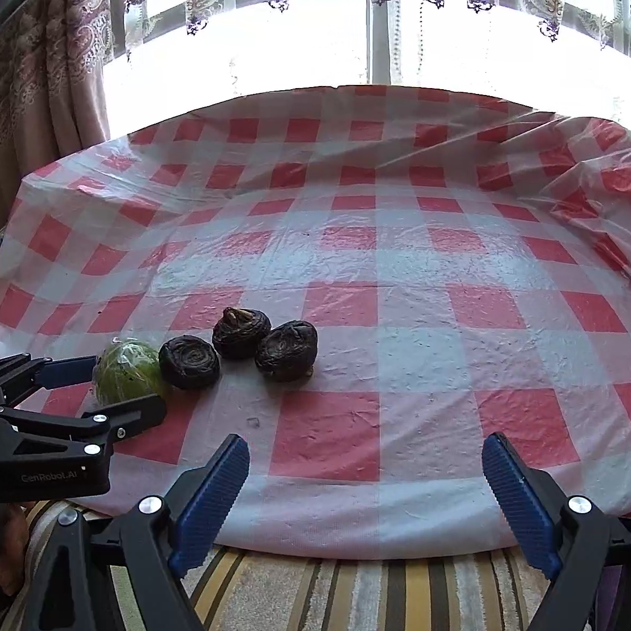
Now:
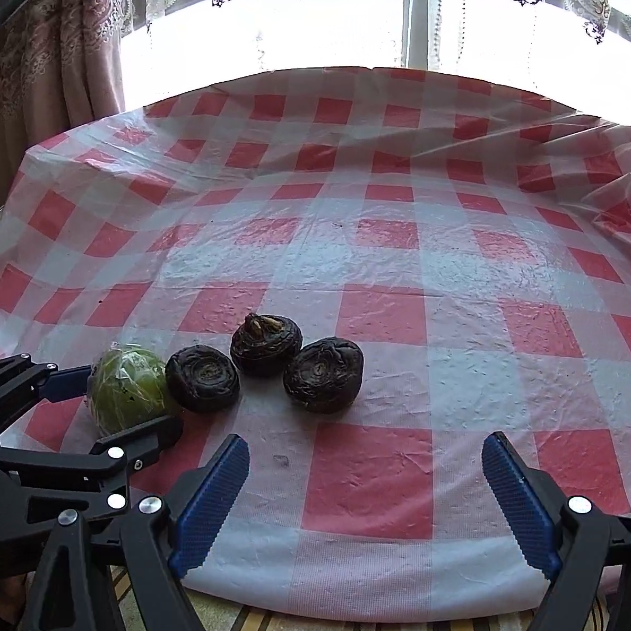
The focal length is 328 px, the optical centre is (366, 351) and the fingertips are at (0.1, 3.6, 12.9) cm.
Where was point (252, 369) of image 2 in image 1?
[230, 352]
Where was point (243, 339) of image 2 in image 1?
[222, 329]
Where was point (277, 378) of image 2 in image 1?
[250, 358]
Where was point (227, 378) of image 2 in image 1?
[209, 360]
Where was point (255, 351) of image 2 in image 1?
[231, 336]
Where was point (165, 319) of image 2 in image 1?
[157, 322]
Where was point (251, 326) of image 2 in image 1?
[228, 317]
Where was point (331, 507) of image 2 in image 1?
[293, 457]
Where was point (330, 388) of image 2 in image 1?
[289, 358]
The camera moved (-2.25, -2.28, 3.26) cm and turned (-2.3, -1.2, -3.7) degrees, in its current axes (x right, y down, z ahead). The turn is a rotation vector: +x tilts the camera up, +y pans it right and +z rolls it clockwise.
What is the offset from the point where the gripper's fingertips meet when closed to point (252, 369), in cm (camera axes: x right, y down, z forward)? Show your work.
In image 1: (230, 352)
Lens distortion: small
Corrected for the turn = (230, 352) rotated by (2.3, 1.2, 3.7) degrees = (238, 330)
Shift in y = 330 - 369 = -39 px
Pixels from centre = 330 - 351 = -21 px
Depth = (focal length × move down - pixels from centre × move ahead) / shift = (328 × (-2.28) - (-21) × 3.26) / (-39) = (-747.84 - (-68.46)) / (-39) = -679.38 / (-39) = 17.4 cm
Right of the camera ≈ -6.3 cm
Down from the camera ≈ 1.0 cm
Offset = (right, down, depth) - fingertips = (-6.3, 1.0, 17.4) - (0.1, 3.6, 12.9) = (-6.4, -2.6, 4.5) cm
Would closing now pinch that exact spot? no
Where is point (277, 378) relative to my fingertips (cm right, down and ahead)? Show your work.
In image 1: (250, 358)
Lens distortion: small
Corrected for the turn = (250, 358) rotated by (2.3, 1.2, 3.7) degrees = (258, 338)
Shift in y = 338 - 378 = -40 px
Pixels from centre = 338 - 351 = -13 px
Depth = (focal length × move down - pixels from centre × move ahead) / shift = (328 × (-2.28) - (-13) × 3.26) / (-40) = (-747.84 - (-42.38)) / (-40) = -705.46 / (-40) = 17.6 cm
Right of the camera = (x - centre x) × depth / focal length = (277 - 366) × 17.6 / 328 = -4.8 cm
Down from the camera = (y - centre y) × depth / focal length = (378 - 351) × 17.6 / 328 = 1.4 cm
Offset = (right, down, depth) - fingertips = (-4.8, 1.4, 17.6) - (0.1, 3.6, 12.9) = (-4.9, -2.2, 4.7) cm
Would closing now pinch that exact spot? no
